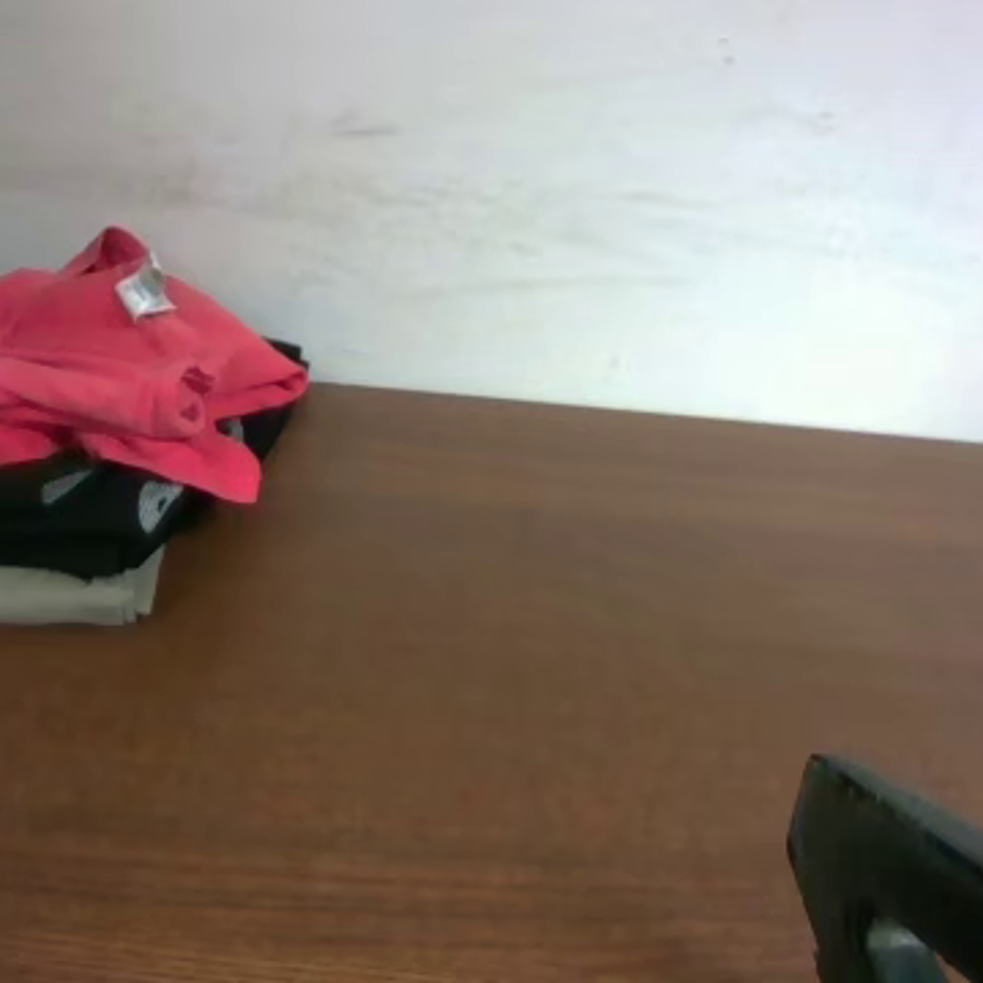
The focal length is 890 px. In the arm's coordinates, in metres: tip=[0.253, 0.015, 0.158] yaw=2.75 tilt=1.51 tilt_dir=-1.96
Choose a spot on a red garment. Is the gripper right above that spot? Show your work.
Red garment: pixel (15, 372)
Where the gripper would land: below the picture
Error right in the picture ≈ -0.157 m
Error up in the picture ≈ 0.309 m
Picture right, in the arm's axes = (cos(yaw), sin(yaw)) = (cos(2.75), sin(2.75)) = (-0.924, 0.382)
Picture up, in the arm's axes = (-sin(yaw), cos(yaw)) = (-0.382, -0.924)
Move = error right × picture right + error up × picture up = -0.157 × (-0.924, 0.382) + 0.309 × (-0.382, -0.924) = (0.027, -0.345) m
Goal = tip + move = (0.253, 0.015) + (0.027, -0.345) = (0.280, -0.330) m
Length of the move = √(0.027² + (-0.345)²) = 0.346 m
Lined up (within 0.02 m)? 0.346 ≥ 0.02, so no
